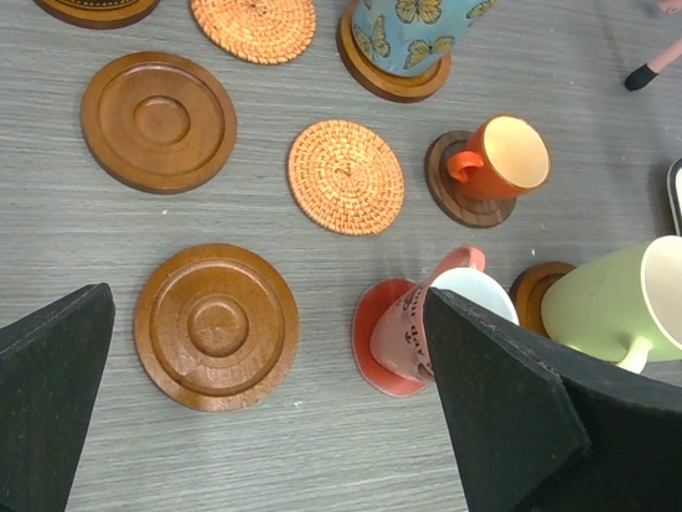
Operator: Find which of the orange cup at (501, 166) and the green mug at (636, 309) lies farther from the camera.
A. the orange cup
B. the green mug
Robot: A.
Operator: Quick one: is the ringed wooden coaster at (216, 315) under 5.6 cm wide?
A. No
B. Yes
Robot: A.
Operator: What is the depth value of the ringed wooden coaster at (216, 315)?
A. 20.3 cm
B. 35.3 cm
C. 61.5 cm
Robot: B.
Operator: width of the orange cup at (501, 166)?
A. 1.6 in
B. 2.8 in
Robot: B.
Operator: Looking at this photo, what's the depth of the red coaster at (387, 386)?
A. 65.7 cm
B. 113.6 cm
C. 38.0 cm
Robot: C.
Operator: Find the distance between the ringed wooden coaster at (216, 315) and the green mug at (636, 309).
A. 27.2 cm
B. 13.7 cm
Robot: A.
